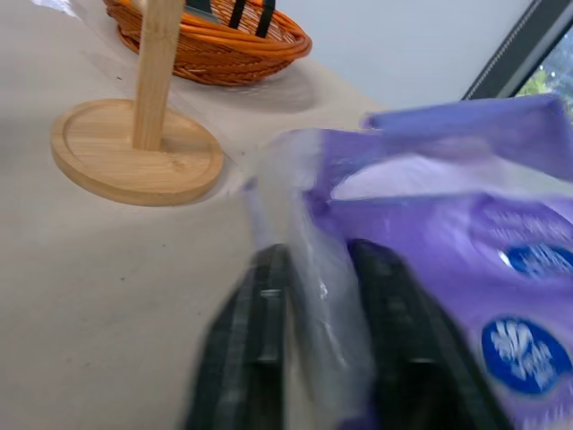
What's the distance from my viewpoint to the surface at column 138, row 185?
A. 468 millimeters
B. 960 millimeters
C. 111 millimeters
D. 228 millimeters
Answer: D
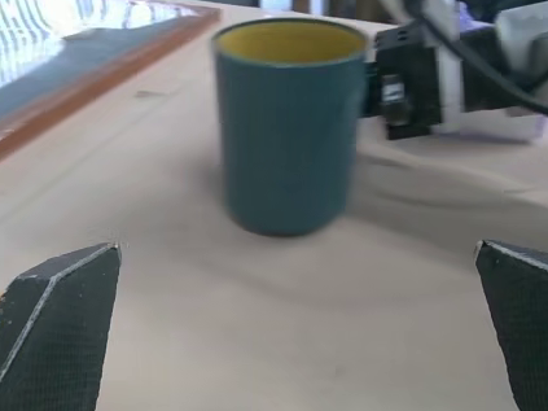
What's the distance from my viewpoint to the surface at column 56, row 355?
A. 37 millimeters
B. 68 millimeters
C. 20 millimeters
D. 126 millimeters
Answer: B
